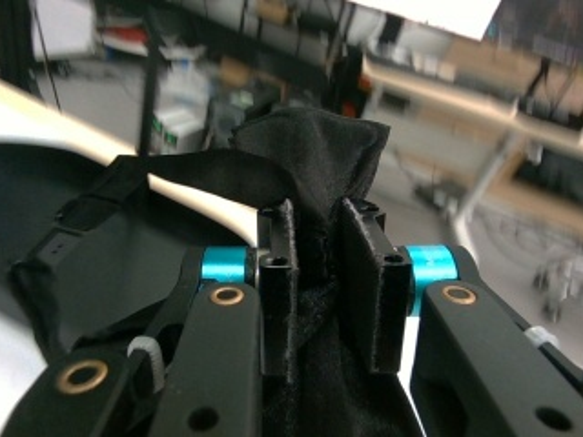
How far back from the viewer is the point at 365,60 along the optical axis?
1.350 meters

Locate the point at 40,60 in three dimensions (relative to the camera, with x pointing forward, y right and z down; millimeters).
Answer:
(1266, -828, -521)

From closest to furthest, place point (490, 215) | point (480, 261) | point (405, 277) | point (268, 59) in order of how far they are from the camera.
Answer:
point (405, 277)
point (268, 59)
point (480, 261)
point (490, 215)

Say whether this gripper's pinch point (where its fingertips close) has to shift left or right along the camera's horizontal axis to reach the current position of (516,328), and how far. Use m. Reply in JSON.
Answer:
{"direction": "right", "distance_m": 0.030}

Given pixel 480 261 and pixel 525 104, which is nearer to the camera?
pixel 525 104

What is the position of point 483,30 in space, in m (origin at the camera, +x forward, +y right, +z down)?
(1.461, 0.698, -0.687)

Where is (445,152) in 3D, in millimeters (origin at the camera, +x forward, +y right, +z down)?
(1765, 675, -292)

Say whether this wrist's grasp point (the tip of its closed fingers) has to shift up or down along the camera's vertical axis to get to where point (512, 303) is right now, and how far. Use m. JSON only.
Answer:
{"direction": "down", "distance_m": 0.329}

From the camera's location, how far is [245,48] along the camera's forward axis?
0.229 m

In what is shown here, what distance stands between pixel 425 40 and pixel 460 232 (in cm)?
143.1

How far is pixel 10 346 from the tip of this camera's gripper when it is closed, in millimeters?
217

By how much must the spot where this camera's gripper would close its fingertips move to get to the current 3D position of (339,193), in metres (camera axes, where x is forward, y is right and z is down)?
(0.001, 0.009, -0.016)

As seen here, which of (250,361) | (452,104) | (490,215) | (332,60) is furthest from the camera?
(332,60)

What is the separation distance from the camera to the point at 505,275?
5.786ft

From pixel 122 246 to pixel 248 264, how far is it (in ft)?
0.880

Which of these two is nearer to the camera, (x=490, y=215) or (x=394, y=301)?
(x=394, y=301)

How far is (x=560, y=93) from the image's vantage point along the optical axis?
1.591 m

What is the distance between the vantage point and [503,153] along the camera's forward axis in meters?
1.668

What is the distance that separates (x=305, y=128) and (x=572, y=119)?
5.229 feet

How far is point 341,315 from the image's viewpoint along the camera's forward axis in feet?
0.333

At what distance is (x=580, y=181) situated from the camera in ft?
7.258

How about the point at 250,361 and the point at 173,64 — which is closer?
the point at 250,361

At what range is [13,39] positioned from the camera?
1164 millimetres

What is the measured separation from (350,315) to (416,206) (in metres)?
2.053

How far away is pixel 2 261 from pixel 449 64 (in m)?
2.341

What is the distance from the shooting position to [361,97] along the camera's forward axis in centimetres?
261.9

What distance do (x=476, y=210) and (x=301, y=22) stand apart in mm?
1745
